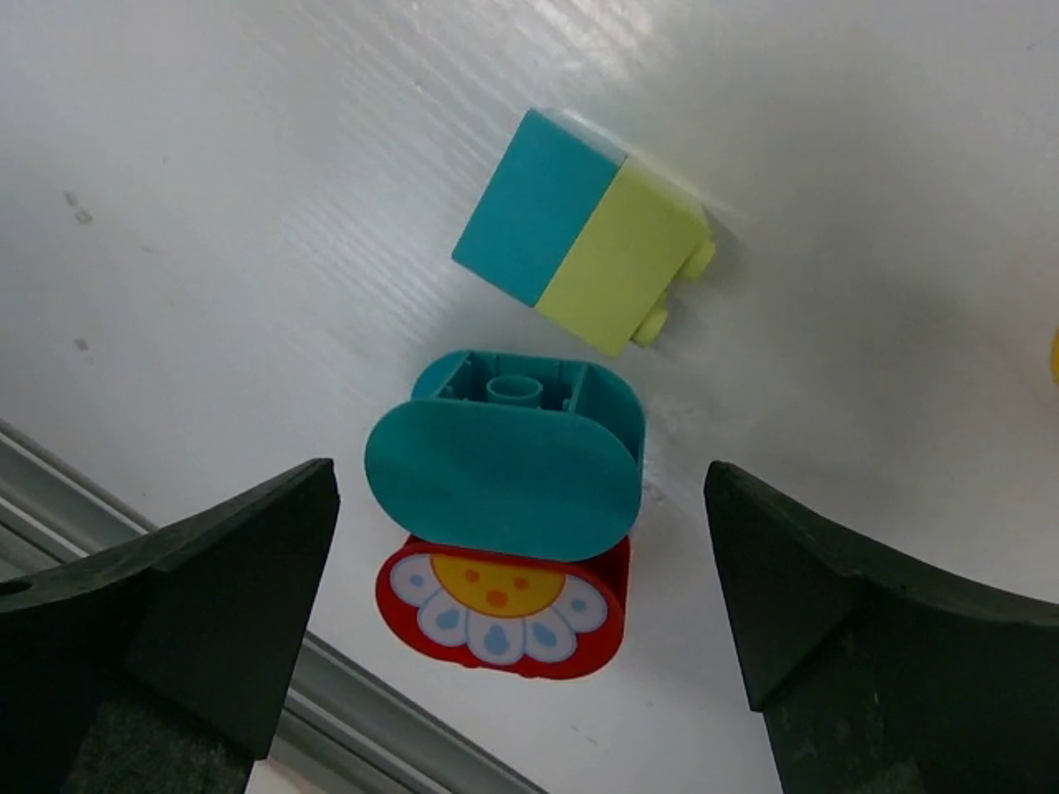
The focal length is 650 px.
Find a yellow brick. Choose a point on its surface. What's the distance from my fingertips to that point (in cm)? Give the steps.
Where the fingertips would meet: at (518, 475), depth ≈ 14.9 cm
Yellow brick: at (646, 227), depth ≈ 11.7 cm
Ahead = object depth − fingertip depth = 11.7 − 14.9 = -3.2 cm
Right of the fingertips ≈ 2.4 cm
Down from the fingertips ≈ -4.9 cm
Total distance = √(ahead² + right² + down²) = √((-3.2)² + 2.4² + (-4.9)²) = 6.3 cm
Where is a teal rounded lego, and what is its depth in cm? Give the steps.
Pixel: (513, 454)
Opposite edges: (369, 439), (641, 469)
Apparent size = √((641 − 369)² + (469 − 439)²) = 274 px
True size ≈ 5.9 cm
Distance = focal length × true size ÷ apparent size = 650 × 5.9 ÷ 274 = 14.0 cm
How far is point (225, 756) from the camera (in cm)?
10.0
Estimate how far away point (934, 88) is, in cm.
12.7
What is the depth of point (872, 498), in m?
0.165
